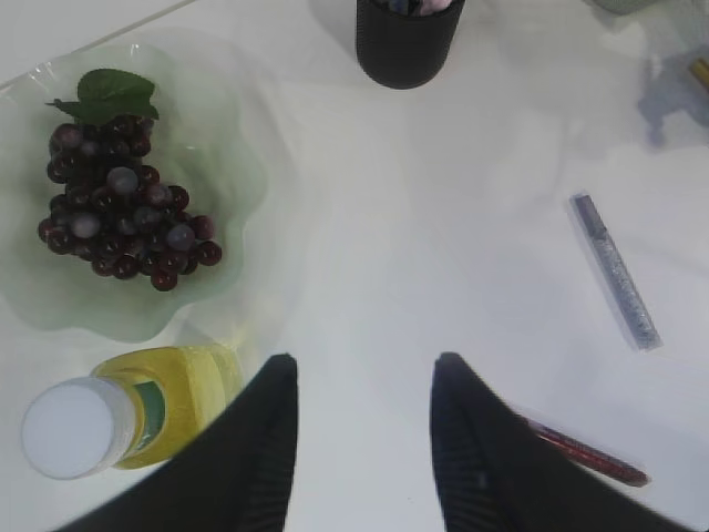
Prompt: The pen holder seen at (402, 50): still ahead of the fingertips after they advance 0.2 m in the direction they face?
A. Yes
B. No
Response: A

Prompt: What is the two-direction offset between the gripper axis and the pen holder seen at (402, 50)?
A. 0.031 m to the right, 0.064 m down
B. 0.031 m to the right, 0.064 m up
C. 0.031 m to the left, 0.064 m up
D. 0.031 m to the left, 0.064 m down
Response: B

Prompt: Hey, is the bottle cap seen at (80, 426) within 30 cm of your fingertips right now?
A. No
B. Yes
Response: B

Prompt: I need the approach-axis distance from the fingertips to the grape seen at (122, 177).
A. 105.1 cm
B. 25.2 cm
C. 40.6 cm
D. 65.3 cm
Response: B

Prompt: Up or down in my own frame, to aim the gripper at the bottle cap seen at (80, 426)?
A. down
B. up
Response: A

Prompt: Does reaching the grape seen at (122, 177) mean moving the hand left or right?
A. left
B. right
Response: A

